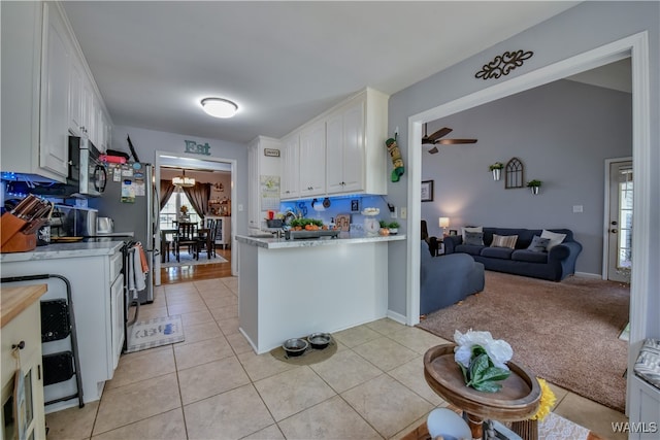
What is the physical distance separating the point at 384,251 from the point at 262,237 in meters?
1.34

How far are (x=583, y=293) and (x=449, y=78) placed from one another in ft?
12.3

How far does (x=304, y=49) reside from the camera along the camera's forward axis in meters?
2.17

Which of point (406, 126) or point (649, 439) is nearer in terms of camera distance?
point (649, 439)

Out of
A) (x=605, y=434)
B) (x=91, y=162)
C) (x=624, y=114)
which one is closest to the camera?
(x=605, y=434)

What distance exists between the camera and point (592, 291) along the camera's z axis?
3.93 meters

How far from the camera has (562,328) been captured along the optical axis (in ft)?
8.82

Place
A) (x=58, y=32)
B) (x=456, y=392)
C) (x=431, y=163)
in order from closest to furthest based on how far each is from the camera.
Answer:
(x=456, y=392)
(x=58, y=32)
(x=431, y=163)

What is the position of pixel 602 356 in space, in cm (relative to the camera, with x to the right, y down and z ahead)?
(219, 109, 214)

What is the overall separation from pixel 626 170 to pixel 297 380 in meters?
5.99

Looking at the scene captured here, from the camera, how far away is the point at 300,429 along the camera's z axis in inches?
56.4

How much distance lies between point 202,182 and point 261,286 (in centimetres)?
816

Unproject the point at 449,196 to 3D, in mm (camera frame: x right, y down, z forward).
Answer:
(3156, -629, 7070)

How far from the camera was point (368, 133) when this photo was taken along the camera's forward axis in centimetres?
291

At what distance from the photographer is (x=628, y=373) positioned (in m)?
1.49

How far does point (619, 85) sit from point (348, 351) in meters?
4.85

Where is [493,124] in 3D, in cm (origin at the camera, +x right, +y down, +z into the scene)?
(375, -220, 612)

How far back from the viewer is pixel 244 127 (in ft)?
13.4

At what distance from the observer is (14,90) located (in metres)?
1.49

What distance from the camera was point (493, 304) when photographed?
11.1ft

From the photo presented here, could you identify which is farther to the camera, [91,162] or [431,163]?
[431,163]

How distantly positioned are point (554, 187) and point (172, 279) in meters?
7.30

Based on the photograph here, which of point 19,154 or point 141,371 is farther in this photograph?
point 141,371
